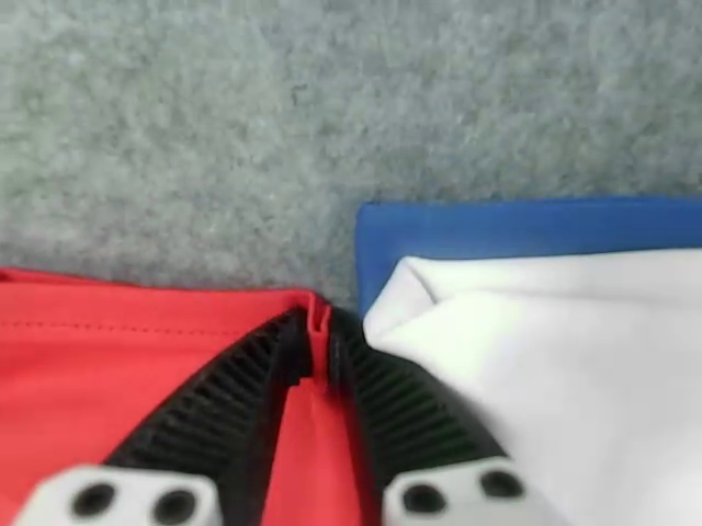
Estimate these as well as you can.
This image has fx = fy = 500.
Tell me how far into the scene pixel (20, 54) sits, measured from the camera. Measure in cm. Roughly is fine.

10

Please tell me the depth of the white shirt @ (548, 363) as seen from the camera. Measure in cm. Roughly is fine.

10

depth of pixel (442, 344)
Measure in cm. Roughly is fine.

10

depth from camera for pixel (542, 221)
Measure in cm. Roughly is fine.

10

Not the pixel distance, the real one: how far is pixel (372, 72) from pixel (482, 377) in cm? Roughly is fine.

7

